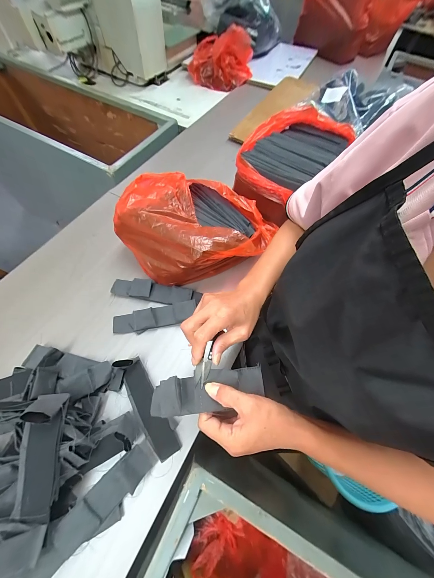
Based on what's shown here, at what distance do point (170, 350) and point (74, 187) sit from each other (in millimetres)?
1236

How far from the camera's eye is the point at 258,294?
299 mm

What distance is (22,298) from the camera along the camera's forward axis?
1.773 feet

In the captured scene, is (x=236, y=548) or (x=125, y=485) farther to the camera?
(x=236, y=548)

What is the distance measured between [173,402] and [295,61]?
5.199 feet

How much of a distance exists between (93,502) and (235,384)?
1.087 feet

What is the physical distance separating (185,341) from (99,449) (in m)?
0.236

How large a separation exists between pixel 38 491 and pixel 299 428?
0.383 m

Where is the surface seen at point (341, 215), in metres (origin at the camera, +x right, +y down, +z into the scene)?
(0.116, -0.069, 0.197)

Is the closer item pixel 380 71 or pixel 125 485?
pixel 125 485

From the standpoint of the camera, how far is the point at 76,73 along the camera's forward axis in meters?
1.476

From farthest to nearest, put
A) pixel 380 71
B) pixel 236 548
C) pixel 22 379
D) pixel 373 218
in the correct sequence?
pixel 380 71 > pixel 236 548 > pixel 22 379 > pixel 373 218

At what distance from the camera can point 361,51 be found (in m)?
1.233

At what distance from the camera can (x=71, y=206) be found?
1400 mm

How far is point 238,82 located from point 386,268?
1221 millimetres

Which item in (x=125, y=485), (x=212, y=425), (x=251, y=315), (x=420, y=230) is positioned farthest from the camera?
(x=125, y=485)

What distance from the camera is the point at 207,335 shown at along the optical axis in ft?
0.782

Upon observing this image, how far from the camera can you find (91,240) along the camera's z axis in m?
0.619

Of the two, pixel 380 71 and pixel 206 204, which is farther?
pixel 380 71

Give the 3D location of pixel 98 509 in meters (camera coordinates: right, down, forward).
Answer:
(-0.189, 0.352, 0.338)

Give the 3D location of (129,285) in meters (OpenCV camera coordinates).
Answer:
(-0.221, -0.008, 0.533)

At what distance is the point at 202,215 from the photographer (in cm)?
49.4

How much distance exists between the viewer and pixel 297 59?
1081 millimetres
